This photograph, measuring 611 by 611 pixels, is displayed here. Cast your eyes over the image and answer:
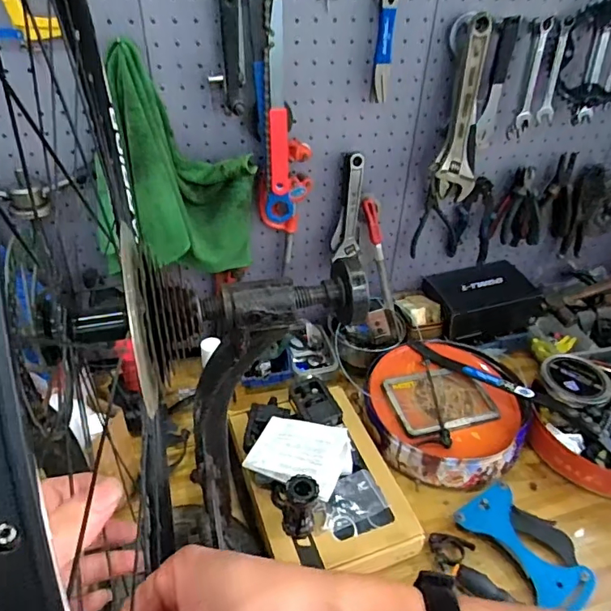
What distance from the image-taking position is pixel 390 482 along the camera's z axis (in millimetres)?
791

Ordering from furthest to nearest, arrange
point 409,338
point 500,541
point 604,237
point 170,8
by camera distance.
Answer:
point 604,237
point 409,338
point 500,541
point 170,8

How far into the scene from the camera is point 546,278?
1.243m

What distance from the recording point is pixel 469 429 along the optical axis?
0.875 m

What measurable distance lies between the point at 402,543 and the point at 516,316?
1.933ft

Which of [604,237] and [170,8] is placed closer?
[170,8]

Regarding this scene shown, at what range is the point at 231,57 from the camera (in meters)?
0.734

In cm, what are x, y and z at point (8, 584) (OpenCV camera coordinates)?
(-8.0, 7.5, 13.3)

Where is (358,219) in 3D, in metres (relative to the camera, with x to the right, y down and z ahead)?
(0.101, -0.165, 0.946)

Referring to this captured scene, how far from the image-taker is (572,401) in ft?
2.977

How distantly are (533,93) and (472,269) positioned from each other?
0.363 metres

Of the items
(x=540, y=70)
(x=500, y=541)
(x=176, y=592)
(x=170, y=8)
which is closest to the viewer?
(x=176, y=592)

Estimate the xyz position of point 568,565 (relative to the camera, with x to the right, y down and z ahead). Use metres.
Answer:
(0.399, 0.394, 0.754)

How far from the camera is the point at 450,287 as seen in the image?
1.105m

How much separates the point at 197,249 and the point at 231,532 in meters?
0.457

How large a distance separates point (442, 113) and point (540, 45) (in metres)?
0.180

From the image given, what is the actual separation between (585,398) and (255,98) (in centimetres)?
77.5

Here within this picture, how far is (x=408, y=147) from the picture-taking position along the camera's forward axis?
3.019 feet

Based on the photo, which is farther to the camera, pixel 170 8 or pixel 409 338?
pixel 409 338

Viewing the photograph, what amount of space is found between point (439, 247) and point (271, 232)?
1.240ft

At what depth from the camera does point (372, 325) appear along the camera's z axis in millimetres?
1015

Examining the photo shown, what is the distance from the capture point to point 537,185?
3.301ft

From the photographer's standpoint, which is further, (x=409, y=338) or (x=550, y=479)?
(x=409, y=338)
